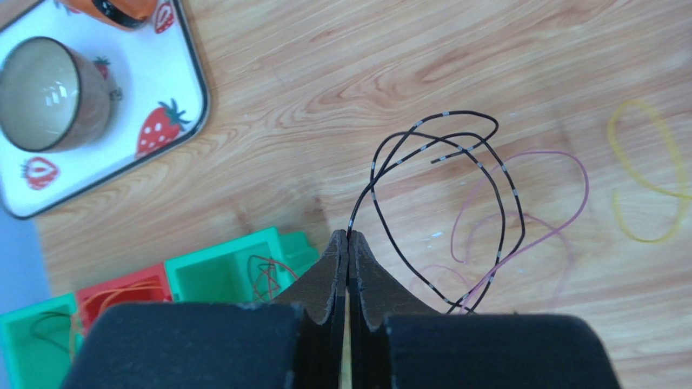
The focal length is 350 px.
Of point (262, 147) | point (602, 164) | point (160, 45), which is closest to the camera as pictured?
point (602, 164)

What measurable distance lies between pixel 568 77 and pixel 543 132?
5.1cm

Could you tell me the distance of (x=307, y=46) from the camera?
36.9cm

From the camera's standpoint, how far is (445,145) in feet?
1.083

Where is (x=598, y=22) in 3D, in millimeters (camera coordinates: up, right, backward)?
(149, 210, -294)

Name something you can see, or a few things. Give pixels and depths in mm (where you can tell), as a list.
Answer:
- pink cable [540, 152]
- table [487, 49]: 319 mm
- black cable [467, 113]

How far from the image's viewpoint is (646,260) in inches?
11.23

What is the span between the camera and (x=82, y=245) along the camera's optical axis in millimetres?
459

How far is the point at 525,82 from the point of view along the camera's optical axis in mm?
311

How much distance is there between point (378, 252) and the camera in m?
0.348

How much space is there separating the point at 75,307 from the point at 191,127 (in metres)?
0.220

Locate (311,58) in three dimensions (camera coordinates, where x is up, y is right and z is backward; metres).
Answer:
(0.147, -0.042, -0.368)

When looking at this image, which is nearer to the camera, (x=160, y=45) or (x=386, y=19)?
(x=386, y=19)

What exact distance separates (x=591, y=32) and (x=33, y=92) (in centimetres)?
59.9

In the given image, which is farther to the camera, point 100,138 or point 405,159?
point 100,138

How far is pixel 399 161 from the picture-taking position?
1.118 ft

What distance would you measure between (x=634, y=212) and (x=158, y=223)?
0.489 meters

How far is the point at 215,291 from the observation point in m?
0.358
